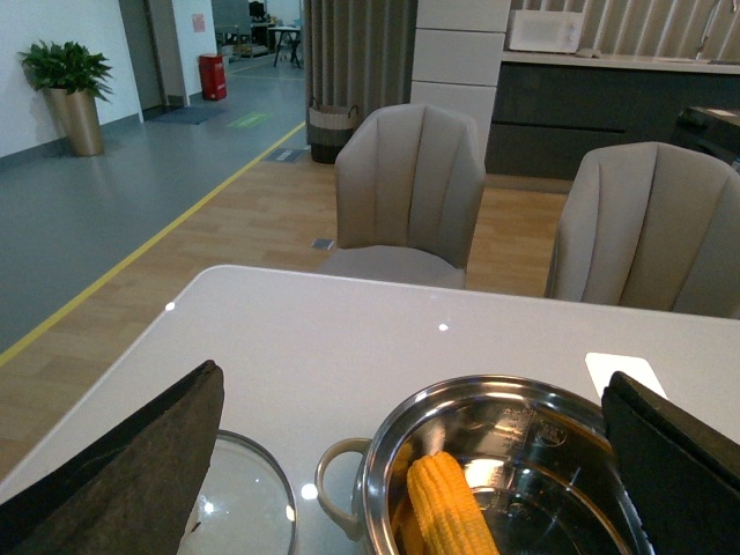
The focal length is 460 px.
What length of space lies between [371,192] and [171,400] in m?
1.409

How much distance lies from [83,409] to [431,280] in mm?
1027

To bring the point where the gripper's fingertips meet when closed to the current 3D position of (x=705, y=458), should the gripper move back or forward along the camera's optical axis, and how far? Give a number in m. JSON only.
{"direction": "back", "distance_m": 0.029}

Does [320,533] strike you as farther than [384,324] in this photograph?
No

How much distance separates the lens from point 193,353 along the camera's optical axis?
66.4cm

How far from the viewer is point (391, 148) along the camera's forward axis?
1.373 metres

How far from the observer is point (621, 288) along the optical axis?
3.538 feet

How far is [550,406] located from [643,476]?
0.333 m

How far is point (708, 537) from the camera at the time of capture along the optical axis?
0.073 metres

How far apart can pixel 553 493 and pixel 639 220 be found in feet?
2.693

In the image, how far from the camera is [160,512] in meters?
0.077

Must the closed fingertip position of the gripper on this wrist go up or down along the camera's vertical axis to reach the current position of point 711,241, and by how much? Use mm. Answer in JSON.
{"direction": "up", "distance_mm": 116}

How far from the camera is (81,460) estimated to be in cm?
6.8

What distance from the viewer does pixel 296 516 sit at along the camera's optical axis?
1.455ft

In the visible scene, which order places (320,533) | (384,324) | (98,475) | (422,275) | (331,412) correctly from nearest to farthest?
(98,475), (320,533), (331,412), (384,324), (422,275)

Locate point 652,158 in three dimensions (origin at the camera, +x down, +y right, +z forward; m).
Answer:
(-0.273, 0.614, 0.991)

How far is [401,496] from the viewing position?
36.7 centimetres

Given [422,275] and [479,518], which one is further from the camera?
[422,275]

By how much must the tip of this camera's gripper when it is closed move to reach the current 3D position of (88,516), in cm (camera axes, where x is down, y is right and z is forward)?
(0.9, -4.6, -4.2)

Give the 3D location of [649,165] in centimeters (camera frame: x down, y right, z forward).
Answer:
(-25.8, 60.7, 99.2)

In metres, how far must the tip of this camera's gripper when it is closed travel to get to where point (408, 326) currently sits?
0.631

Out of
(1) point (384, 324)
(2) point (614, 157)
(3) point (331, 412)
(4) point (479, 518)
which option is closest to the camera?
(4) point (479, 518)

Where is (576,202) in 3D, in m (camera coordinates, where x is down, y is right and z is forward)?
(-0.180, 0.455, 1.010)

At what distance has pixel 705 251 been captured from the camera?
1.001 metres

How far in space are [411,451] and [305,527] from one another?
147mm

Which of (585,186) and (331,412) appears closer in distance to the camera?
(331,412)

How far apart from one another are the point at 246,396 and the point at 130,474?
549mm
